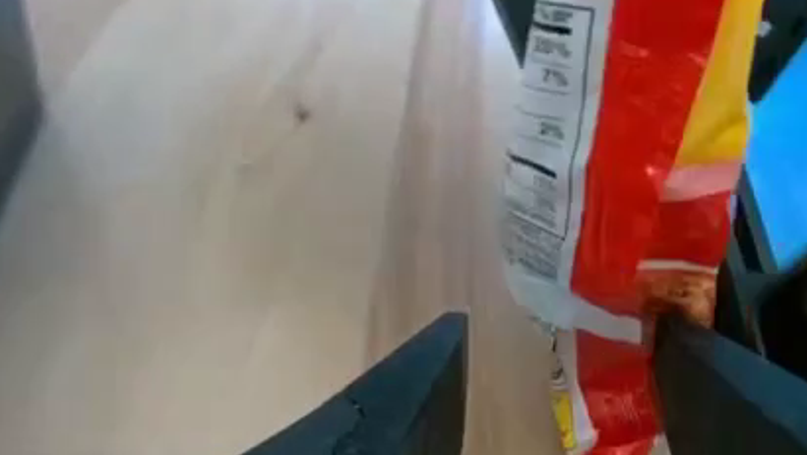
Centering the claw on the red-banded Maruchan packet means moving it 0.7 cm to the right and 3.0 cm up.
